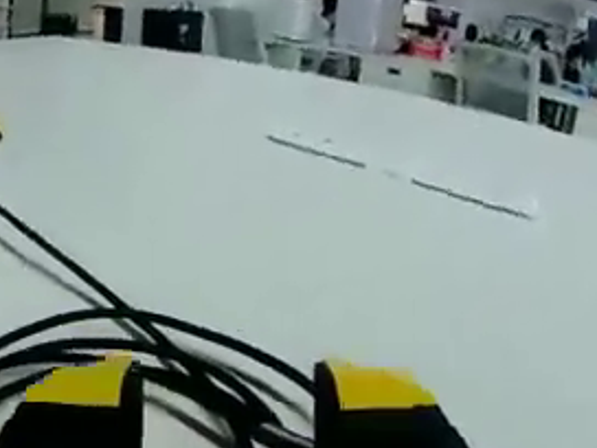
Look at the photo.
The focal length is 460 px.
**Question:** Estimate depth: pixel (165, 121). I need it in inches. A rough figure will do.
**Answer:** 21

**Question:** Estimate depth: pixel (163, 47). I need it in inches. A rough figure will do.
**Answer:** 109

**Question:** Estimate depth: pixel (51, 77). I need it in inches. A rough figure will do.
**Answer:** 30

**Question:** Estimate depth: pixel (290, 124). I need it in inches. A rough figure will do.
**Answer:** 24

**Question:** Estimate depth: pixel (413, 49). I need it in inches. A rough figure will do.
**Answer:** 111

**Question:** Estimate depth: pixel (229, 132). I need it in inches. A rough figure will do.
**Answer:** 21

